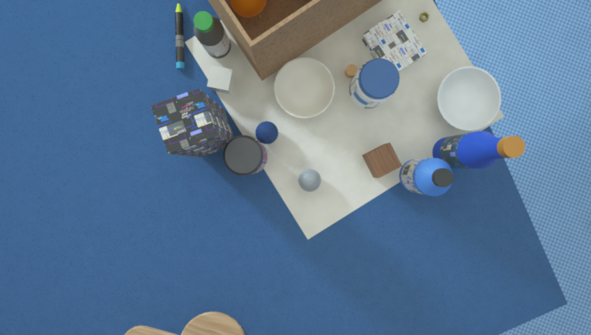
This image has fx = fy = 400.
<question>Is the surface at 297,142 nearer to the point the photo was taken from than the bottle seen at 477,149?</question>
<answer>No.</answer>
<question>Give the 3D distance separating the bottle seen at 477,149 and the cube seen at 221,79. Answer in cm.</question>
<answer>44.9 centimetres.</answer>
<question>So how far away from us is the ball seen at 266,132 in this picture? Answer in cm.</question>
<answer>72.9 centimetres.</answer>
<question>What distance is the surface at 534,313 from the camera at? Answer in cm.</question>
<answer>77.9 centimetres.</answer>
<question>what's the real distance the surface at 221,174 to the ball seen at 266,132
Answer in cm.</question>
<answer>12.4 centimetres.</answer>
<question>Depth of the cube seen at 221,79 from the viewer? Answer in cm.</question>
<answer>73.1 centimetres.</answer>
